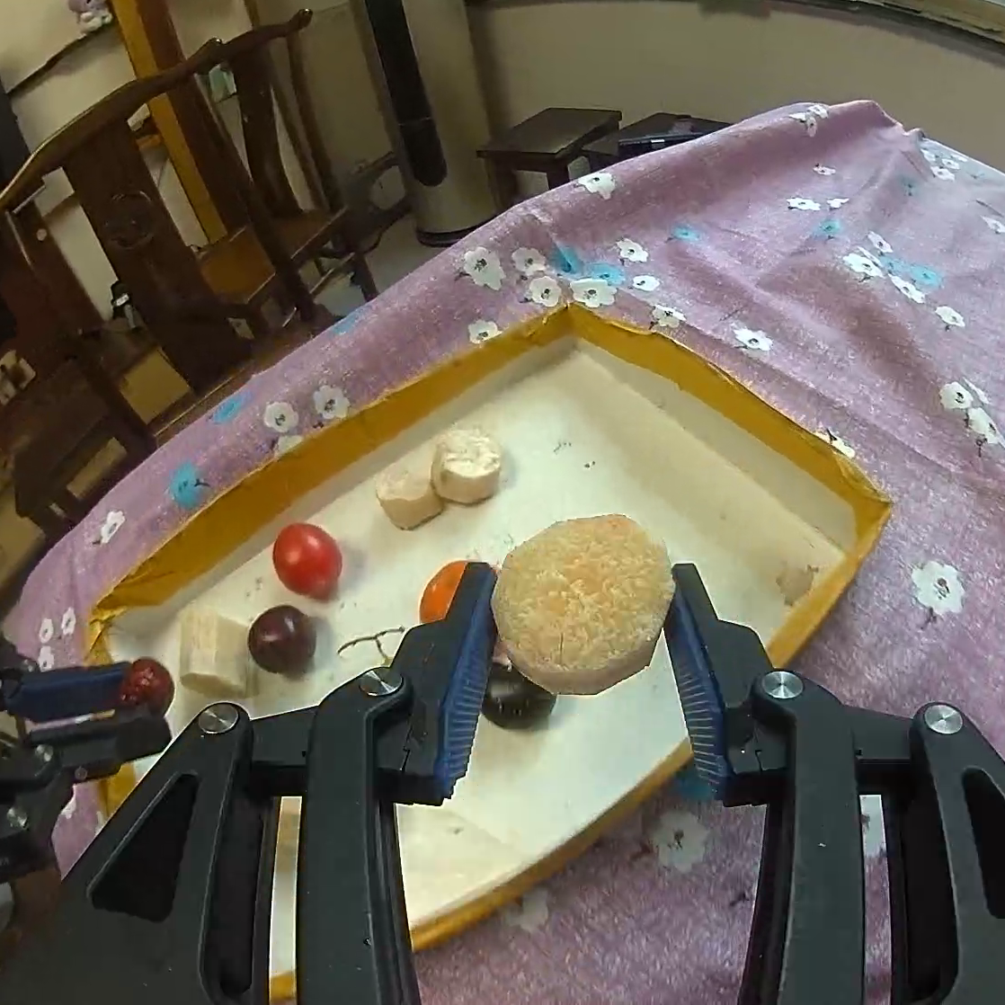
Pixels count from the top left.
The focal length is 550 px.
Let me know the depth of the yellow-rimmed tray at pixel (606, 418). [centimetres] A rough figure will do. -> 26 centimetres
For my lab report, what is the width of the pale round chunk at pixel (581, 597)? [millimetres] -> 36 millimetres
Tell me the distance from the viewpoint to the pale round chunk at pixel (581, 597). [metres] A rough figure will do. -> 0.10 metres
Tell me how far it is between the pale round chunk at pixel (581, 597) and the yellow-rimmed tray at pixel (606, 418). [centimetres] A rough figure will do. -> 16 centimetres
